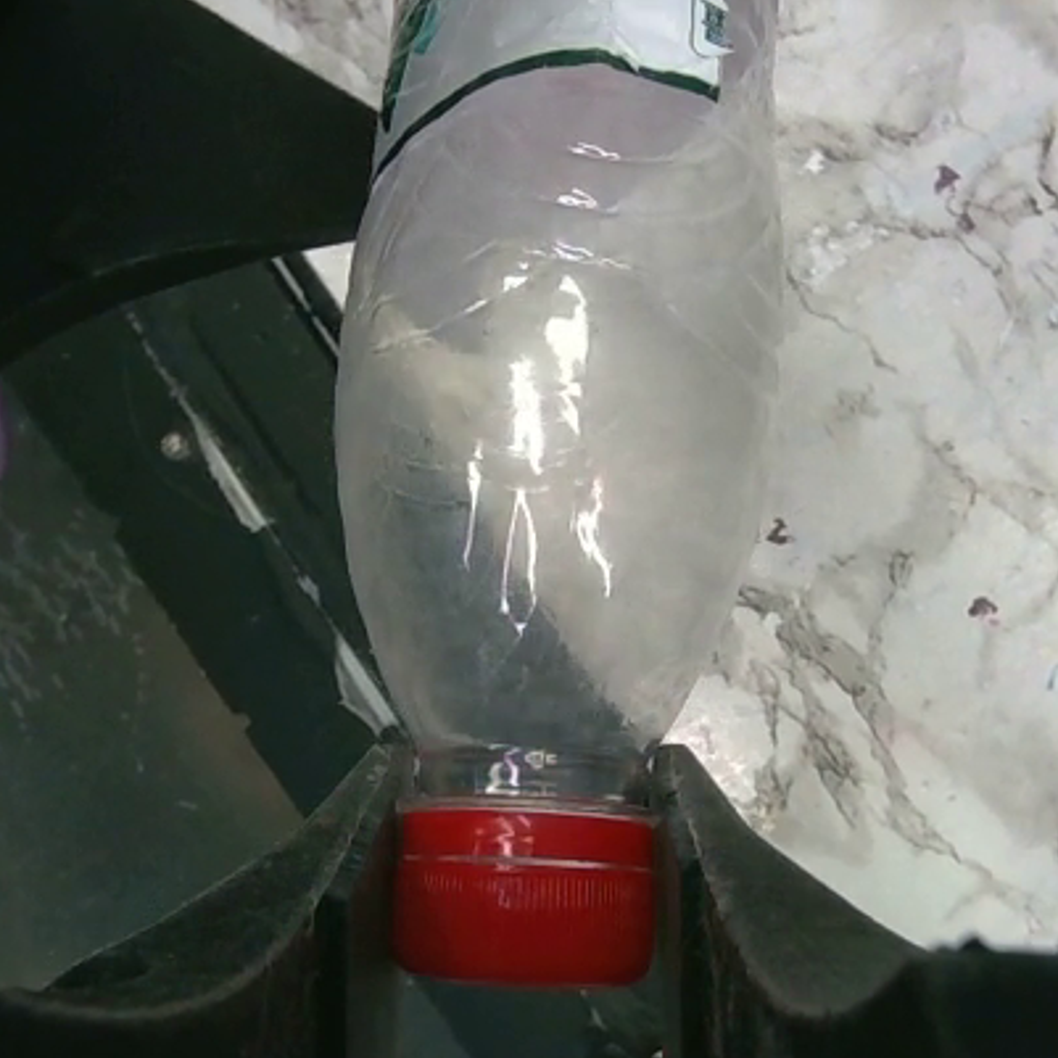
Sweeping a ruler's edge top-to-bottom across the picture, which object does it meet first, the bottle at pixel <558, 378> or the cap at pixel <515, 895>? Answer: the bottle
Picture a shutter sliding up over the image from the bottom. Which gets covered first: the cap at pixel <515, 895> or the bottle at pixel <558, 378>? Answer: the cap
